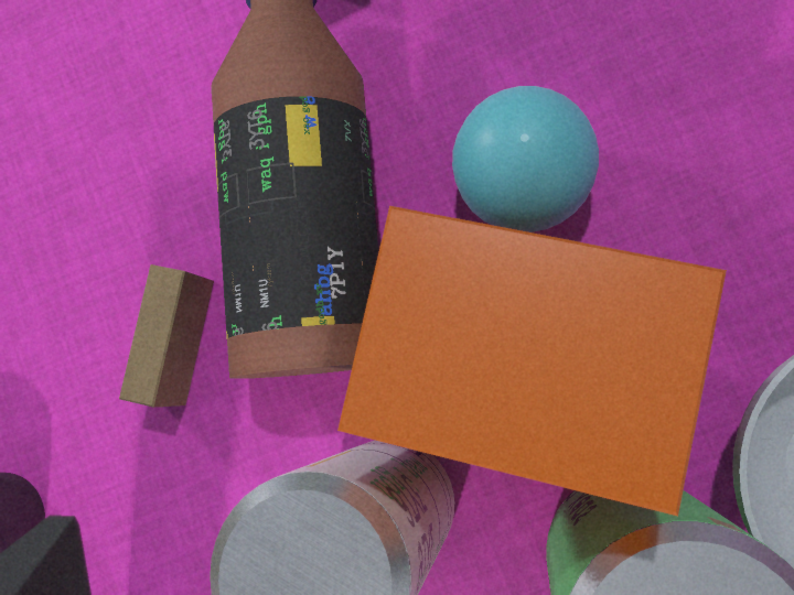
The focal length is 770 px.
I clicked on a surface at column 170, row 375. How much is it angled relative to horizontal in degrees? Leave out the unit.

90

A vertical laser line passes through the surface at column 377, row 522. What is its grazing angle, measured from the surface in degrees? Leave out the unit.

46

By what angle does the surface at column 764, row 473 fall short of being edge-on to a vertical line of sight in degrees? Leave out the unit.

46

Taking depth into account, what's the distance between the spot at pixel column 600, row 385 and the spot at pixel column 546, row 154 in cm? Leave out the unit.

13

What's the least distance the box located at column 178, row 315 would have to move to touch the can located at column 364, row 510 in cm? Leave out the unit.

8

